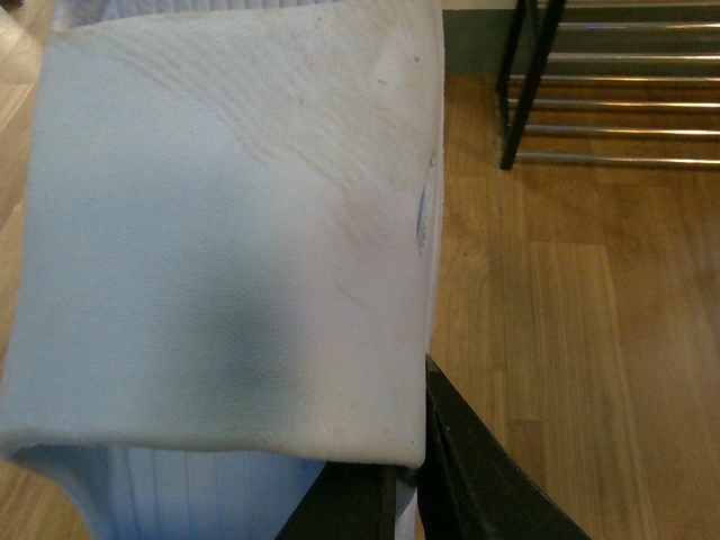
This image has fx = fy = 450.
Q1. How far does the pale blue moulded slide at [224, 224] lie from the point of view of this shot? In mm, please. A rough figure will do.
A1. Roughly 66 mm from the viewpoint.

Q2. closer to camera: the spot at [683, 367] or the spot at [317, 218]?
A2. The spot at [317, 218].

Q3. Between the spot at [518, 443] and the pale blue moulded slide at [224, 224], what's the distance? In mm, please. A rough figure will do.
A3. My estimate is 478 mm.

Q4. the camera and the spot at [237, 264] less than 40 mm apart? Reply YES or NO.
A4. NO

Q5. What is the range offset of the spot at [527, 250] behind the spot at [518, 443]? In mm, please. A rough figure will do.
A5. The gap is 109 mm.

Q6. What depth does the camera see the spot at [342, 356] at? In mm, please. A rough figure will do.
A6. I'd say 66 mm.

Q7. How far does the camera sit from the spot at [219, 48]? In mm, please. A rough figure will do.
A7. Maybe 69 mm.

